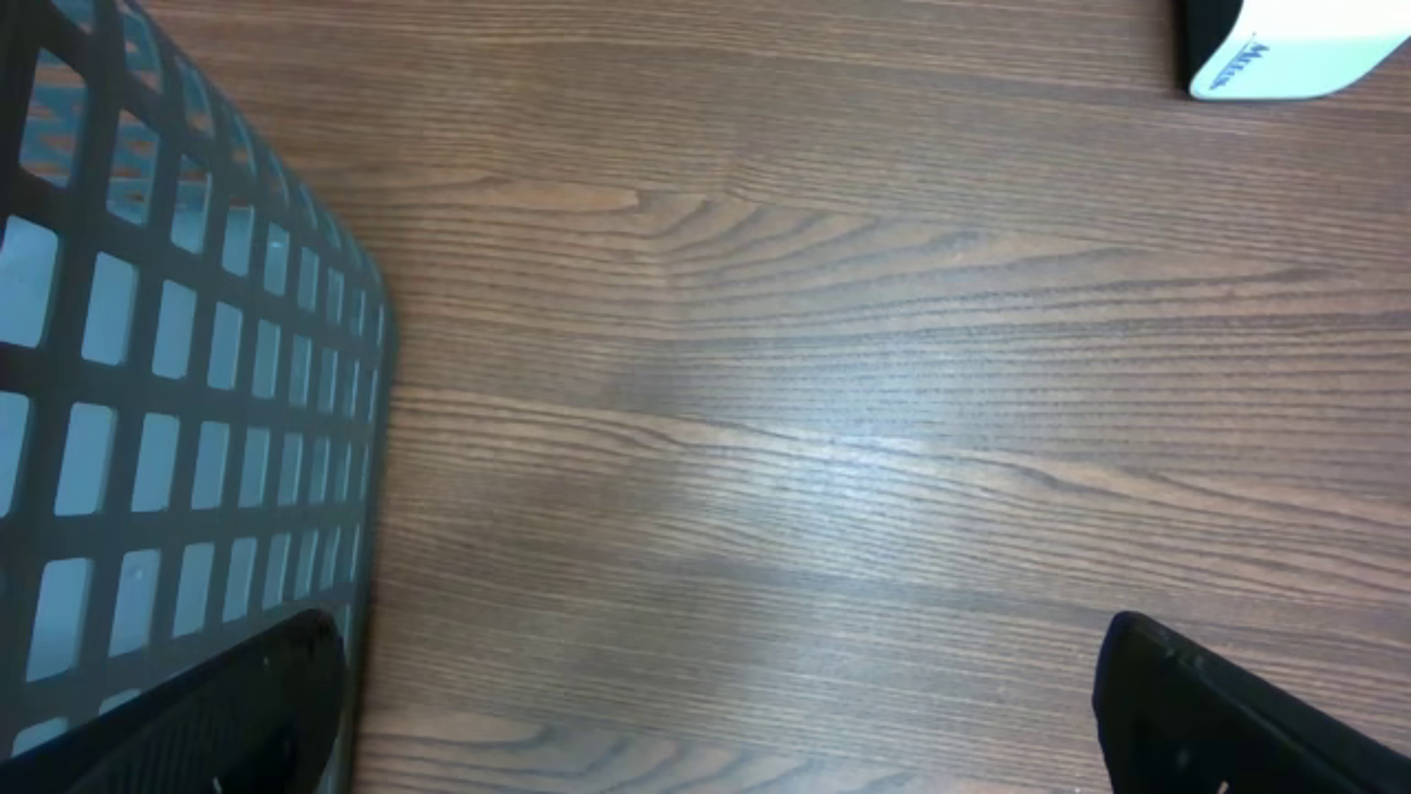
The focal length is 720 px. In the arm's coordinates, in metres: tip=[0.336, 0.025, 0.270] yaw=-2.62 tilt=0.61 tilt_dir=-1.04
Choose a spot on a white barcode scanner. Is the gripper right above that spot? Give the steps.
White barcode scanner: pixel (1271, 47)
Spot straight below the gripper: (705, 548)
Gap right in the picture ≈ 0.279 m
Gap up in the picture ≈ 0.249 m
Picture right, in the arm's axes = (cos(yaw), sin(yaw)) = (cos(-2.62), sin(-2.62)) = (-0.867, -0.498)
Picture up, in the arm's axes = (-sin(yaw), cos(yaw)) = (0.498, -0.867)
Move = gap right × picture right + gap up × picture up = 0.279 × (-0.867, -0.498) + 0.249 × (0.498, -0.867) = (-0.118, -0.355) m
Target = tip + move = (0.336, 0.025) + (-0.118, -0.355) = (0.218, -0.330) m
Length of the move = √((-0.118)² + (-0.355)²) = 0.374 m
Lined up (within 0.02 m)? 0.374 ≥ 0.02, so no
